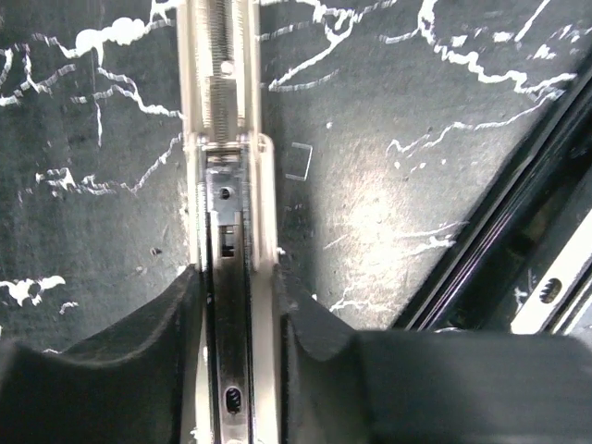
**Question:** Please estimate how far point (x=465, y=168) lies from point (x=113, y=123). Measure in cm.
**Answer:** 13.7 centimeters

**Question:** How far are point (x=378, y=130) and point (x=89, y=342) from each other? Measure in cm.
**Answer:** 12.1 centimeters

**Question:** Which one is closer up, point (x=556, y=325) or point (x=378, y=130)?
**Answer:** point (x=556, y=325)

**Question:** Distance of point (x=565, y=229) from camera < 7.9 centimeters? (yes/no)
**Answer:** no

